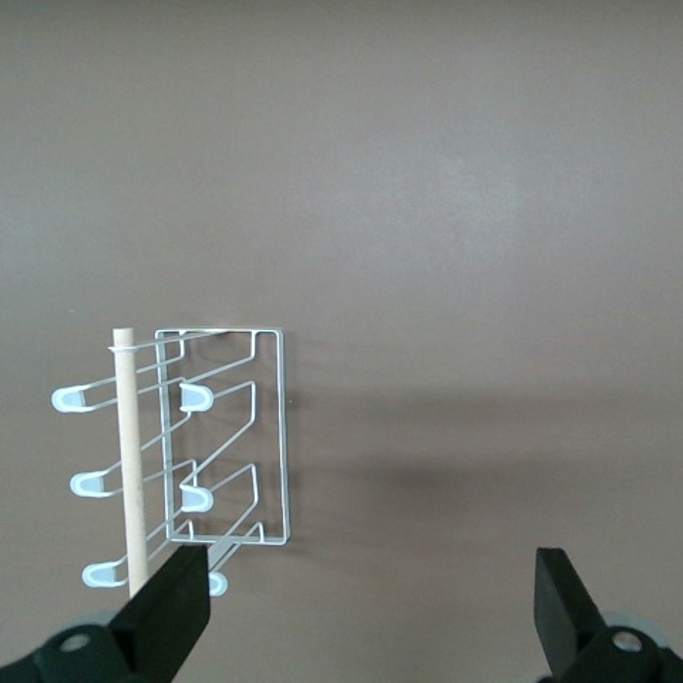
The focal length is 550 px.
how far do the fingers have to go forward to get to the rod at pixel <131, 454>
I need it in inches. Round it. Digits only.
9
How far is the rod at pixel <131, 454> laterally from where the fingertips are (inches)? Round it.
left by 8
